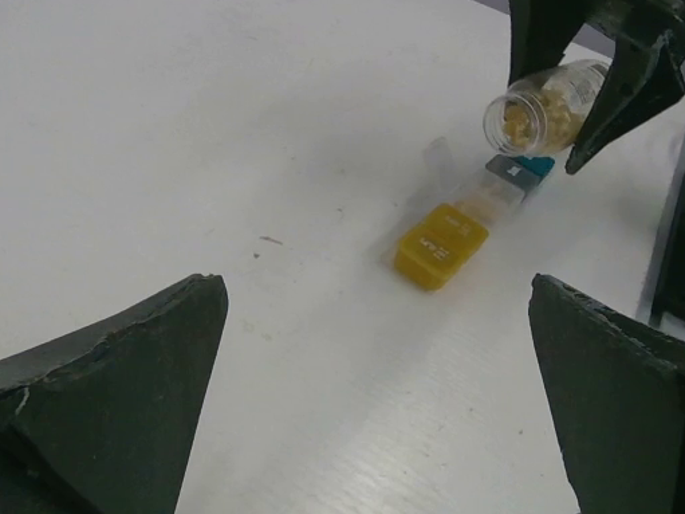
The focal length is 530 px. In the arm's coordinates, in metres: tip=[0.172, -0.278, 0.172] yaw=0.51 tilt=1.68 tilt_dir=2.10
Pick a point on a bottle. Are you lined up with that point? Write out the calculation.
Bottle: at (538, 118)
Where the gripper would land if lowered straight down: (319, 482)
Offset right in the image: about 0.097 m
Offset up in the image: about 0.160 m
Image right, in the arm's axes = (cos(yaw), sin(yaw)) = (cos(0.51), sin(0.51)) = (0.873, 0.488)
Image up, in the arm's axes = (-sin(yaw), cos(yaw)) = (-0.488, 0.873)
Move = offset right * image right + offset up * image up = 0.097 * (0.873, 0.488) + 0.160 * (-0.488, 0.873) = (0.007, 0.187) m
New position = tip + move = (0.172, -0.278) + (0.007, 0.187) = (0.179, -0.091) m
Length of the move = sqrt(0.007^2 + 0.187^2) = 0.187 m
Lined up (within 0.02 m)? 0.187 >= 0.02, so no
